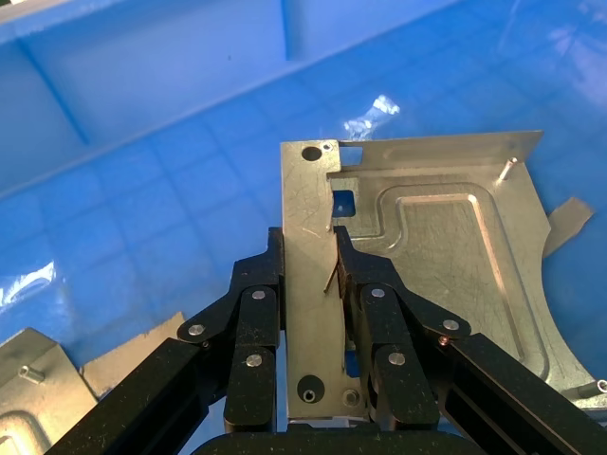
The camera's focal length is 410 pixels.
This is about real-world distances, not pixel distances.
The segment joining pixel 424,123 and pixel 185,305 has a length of seventeen centimetres.
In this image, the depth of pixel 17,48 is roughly eighteen centimetres.
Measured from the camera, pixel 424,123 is twenty-five centimetres away.
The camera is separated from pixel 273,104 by twenty-six centimetres.
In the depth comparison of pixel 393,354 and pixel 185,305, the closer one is pixel 393,354.
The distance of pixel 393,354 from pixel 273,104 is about twenty centimetres.
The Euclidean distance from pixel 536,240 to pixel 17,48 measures twenty-five centimetres.
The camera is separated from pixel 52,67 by nineteen centimetres.
